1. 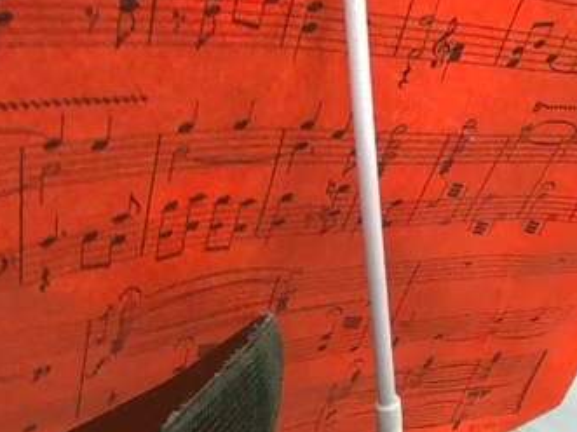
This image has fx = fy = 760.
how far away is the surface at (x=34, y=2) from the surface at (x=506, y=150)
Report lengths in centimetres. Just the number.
9
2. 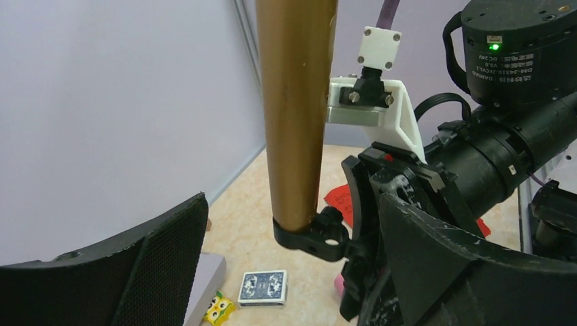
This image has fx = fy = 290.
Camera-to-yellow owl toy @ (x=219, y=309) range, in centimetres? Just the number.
54
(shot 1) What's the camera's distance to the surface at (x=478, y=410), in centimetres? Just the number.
20
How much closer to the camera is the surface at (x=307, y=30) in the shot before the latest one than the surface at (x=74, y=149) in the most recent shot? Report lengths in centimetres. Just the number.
44
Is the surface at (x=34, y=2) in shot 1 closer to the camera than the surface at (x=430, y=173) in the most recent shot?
yes
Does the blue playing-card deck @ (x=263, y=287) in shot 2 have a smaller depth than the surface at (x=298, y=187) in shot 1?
no
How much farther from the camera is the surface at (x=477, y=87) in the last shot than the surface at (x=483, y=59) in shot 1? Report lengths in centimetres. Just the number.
5
